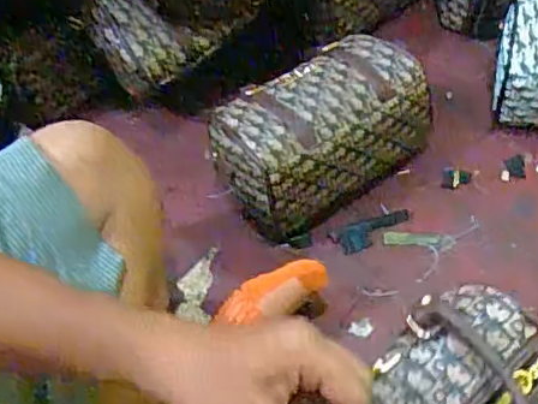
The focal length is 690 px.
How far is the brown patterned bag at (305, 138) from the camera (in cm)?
75.2
